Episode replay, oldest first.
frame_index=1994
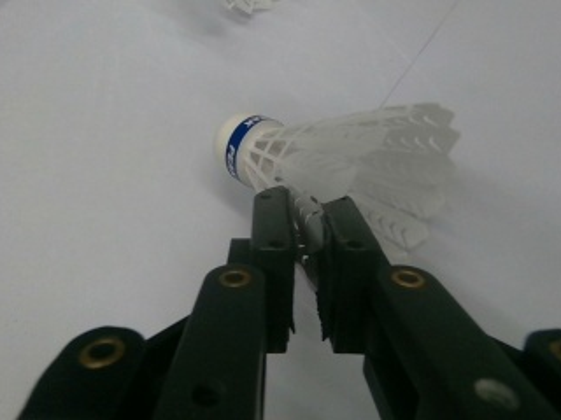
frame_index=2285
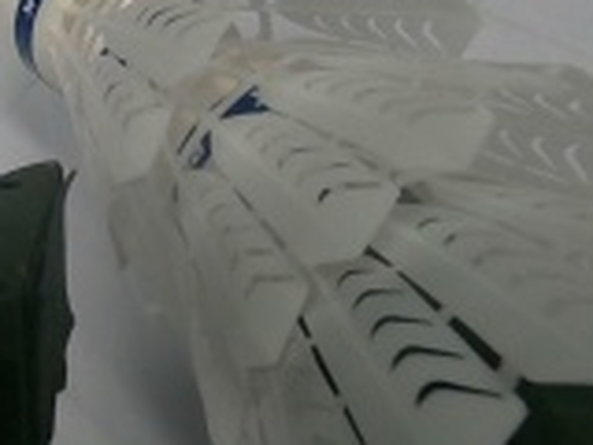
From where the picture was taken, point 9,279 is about 7.5 centimetres away.
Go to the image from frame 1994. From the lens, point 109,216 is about 15.8 centimetres away.
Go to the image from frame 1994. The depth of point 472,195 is 13.9 centimetres.
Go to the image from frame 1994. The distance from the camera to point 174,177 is 16.1 centimetres.
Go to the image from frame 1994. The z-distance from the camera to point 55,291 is 14.7 centimetres.
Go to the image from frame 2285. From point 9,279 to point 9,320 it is 0.5 centimetres.
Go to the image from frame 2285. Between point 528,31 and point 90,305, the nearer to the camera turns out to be point 90,305.
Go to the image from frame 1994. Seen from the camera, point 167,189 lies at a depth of 15.9 centimetres.
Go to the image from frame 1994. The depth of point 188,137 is 16.8 centimetres.
